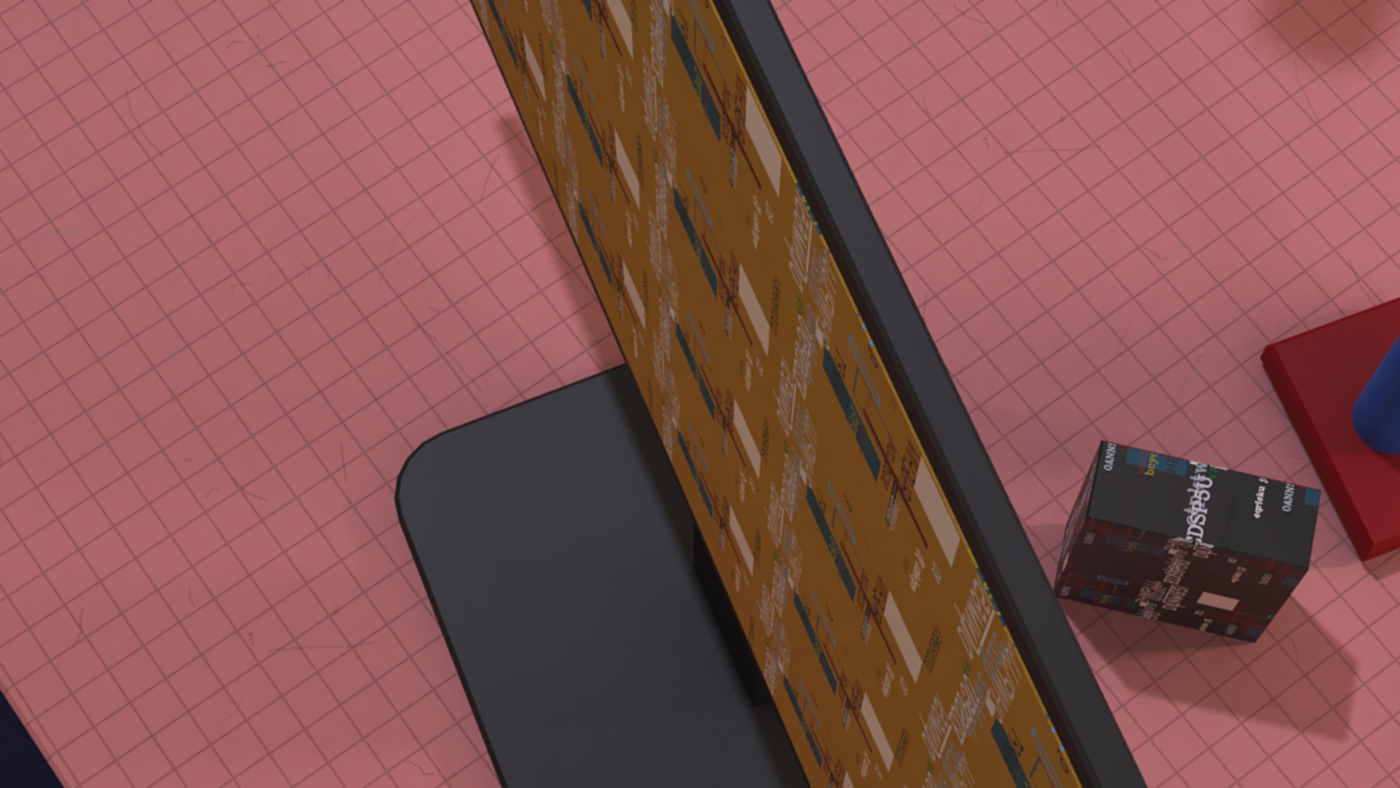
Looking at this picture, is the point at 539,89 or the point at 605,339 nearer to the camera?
the point at 539,89

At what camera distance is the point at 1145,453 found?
841 millimetres

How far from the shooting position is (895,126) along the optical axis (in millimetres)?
982

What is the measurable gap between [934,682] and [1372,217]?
1.710ft

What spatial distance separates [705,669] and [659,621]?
0.078ft

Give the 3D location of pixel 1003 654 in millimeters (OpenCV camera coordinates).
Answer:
(52, 45, 439)

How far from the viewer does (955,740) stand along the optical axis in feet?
1.665

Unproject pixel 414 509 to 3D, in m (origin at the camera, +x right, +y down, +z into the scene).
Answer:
(-0.102, 0.041, 0.914)

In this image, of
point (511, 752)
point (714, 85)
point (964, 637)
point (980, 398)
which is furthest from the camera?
point (980, 398)

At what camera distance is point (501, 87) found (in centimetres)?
98.8

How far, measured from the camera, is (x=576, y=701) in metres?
0.888

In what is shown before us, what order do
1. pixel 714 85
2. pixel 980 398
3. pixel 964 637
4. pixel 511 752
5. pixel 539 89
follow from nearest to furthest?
pixel 964 637
pixel 714 85
pixel 539 89
pixel 511 752
pixel 980 398

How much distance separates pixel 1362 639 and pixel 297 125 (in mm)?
439

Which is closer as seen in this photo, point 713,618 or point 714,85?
point 714,85

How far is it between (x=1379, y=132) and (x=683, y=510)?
0.309 meters

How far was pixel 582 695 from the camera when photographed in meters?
0.889

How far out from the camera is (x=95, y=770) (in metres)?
0.889

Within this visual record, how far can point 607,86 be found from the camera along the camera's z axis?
2.064 ft

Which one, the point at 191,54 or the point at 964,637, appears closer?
the point at 964,637

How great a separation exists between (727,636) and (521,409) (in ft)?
0.381

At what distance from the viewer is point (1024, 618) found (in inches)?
16.63

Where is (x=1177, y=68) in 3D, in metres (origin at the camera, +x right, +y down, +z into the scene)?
(0.185, -0.126, 0.992)

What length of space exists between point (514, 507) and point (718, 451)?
252 millimetres
